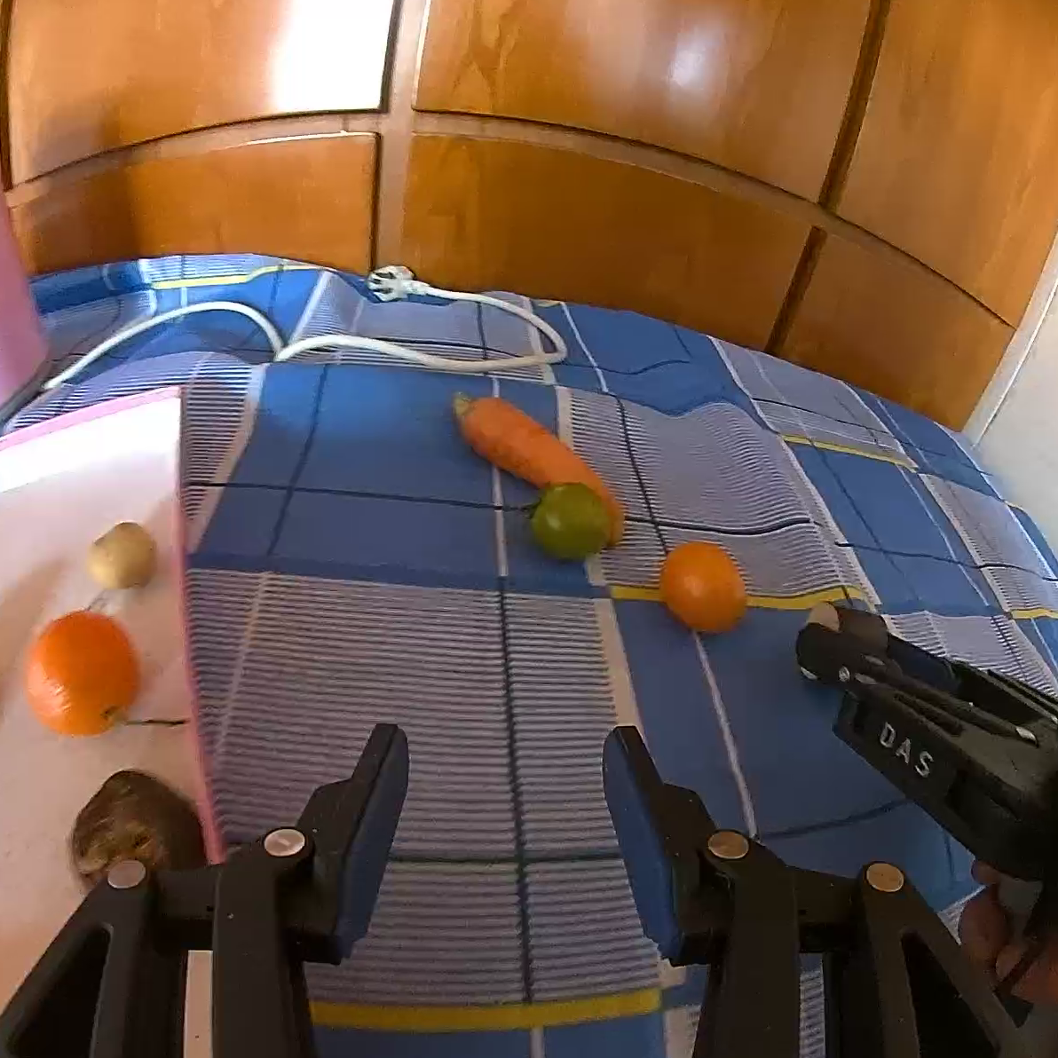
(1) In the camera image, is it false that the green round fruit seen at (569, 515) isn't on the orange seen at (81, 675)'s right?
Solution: yes
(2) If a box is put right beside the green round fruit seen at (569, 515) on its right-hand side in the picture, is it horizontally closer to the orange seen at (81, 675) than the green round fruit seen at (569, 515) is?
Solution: no
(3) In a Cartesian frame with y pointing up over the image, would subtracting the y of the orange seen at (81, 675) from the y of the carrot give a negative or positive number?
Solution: positive
